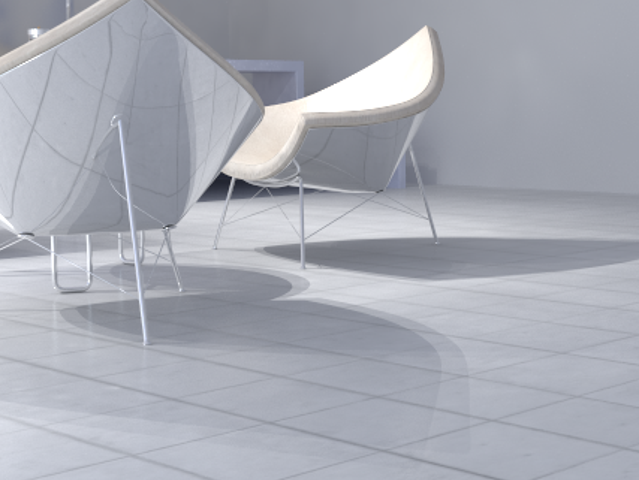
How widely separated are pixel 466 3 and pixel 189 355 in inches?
210

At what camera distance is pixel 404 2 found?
26.2 ft

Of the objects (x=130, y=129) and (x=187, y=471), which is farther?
(x=130, y=129)

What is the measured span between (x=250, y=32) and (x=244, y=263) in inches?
202

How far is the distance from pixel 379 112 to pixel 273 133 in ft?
2.51

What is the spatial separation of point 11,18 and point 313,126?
3026mm

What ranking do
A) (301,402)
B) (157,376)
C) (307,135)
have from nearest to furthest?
(301,402)
(157,376)
(307,135)

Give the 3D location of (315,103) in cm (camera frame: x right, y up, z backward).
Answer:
(-2, 49, -472)

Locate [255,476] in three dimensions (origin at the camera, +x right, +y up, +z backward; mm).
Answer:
(-86, -318, -1807)

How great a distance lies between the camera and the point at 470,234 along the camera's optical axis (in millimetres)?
4960

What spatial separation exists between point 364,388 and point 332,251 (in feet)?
6.93

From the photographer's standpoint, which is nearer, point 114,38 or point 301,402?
point 301,402

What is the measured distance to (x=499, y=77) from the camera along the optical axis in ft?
24.6

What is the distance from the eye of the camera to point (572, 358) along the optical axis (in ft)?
8.43

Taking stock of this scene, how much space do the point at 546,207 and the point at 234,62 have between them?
2392mm

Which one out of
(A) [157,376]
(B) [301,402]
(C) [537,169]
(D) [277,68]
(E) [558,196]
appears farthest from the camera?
(D) [277,68]

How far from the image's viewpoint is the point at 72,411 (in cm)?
221

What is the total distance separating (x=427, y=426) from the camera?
2055mm

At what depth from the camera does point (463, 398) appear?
2.24 m

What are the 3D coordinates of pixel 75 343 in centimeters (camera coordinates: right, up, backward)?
(-51, -22, -283)

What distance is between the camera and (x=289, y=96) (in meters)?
8.12

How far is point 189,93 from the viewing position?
293cm
